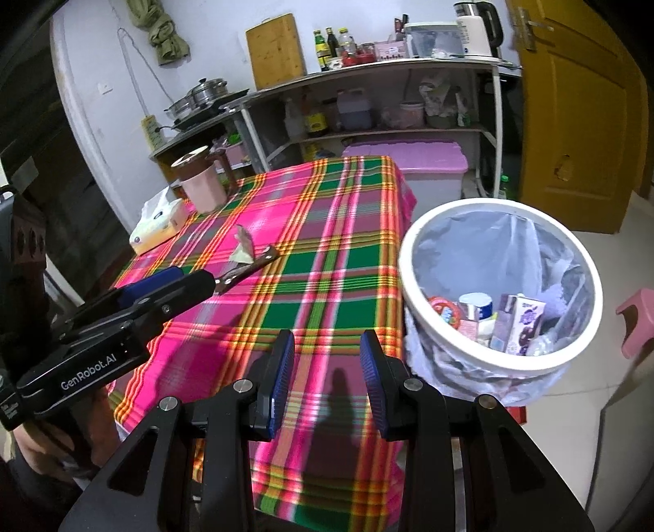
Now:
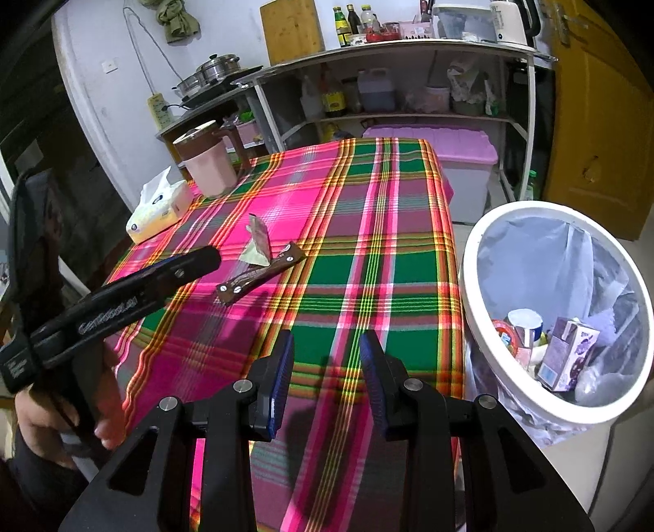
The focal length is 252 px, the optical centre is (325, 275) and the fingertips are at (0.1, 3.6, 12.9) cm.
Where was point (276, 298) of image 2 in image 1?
[258, 286]
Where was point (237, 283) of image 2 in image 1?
[228, 276]
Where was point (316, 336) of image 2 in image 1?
[286, 309]
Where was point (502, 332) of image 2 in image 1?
[444, 307]
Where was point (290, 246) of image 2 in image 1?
[269, 248]
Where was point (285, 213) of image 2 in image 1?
[267, 223]
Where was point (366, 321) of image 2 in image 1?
[323, 297]
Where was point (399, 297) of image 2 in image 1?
[349, 278]
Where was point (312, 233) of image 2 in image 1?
[286, 238]
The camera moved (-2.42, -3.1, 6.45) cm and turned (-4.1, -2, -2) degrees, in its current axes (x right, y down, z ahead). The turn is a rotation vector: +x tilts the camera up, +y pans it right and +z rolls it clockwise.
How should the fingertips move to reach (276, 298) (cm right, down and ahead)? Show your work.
Match in image 1: (258, 286)
Lens distortion: small
Corrected for the turn = (258, 286) rotated by (4.1, 2, 2) degrees = (267, 266)
Parallax in y = 266 - 298 = -32 px
Pixels from centre = 266 - 275 = -9 px
Depth = (focal length * move down - pixels from centre * move ahead) / parallax = (252 * (-3.1) - (-9) * 6.45) / (-32) = (-781.2 - (-58.05)) / (-32) = -723.15 / (-32) = 22.6 cm
Right of the camera = (x - centre x) * depth / focal length = (276 - 325) * 22.6 / 252 = -4.4 cm
Down from the camera = (y - centre y) * depth / focal length = (298 - 275) * 22.6 / 252 = 2.1 cm
Offset = (right, down, depth) - fingertips = (-4.4, 2.1, 22.6) - (0.1, 3.6, 12.9) = (-4.5, -1.5, 9.7) cm
Between the fingers? no
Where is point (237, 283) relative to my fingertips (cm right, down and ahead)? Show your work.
Match in image 1: (228, 276)
Lens distortion: small
Corrected for the turn = (228, 276) rotated by (4.1, 2, 2) degrees = (238, 255)
Parallax in y = 255 - 283 = -28 px
Pixels from centre = 255 - 275 = -20 px
Depth = (focal length * move down - pixels from centre * move ahead) / parallax = (252 * (-3.1) - (-20) * 6.45) / (-28) = (-781.2 - (-129)) / (-28) = -652.2 / (-28) = 23.3 cm
Right of the camera ≈ -8.5 cm
Down from the camera ≈ 0.8 cm
Offset = (right, down, depth) - fingertips = (-8.5, 0.8, 23.3) - (0.1, 3.6, 12.9) = (-8.6, -2.8, 10.4) cm
Between the fingers? no
